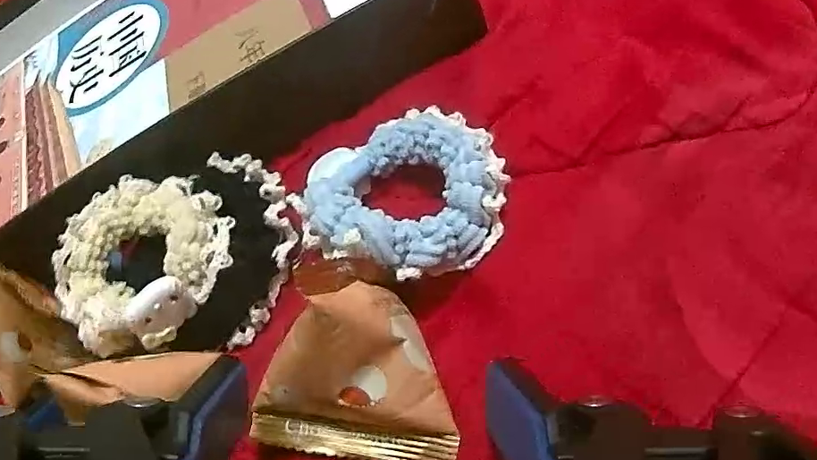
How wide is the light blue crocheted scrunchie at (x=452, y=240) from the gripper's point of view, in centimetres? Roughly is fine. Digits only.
6
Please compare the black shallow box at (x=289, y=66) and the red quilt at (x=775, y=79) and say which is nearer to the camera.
red quilt
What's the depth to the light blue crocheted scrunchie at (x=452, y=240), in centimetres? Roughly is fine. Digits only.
18
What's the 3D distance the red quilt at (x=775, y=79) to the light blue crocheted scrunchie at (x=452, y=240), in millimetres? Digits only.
110
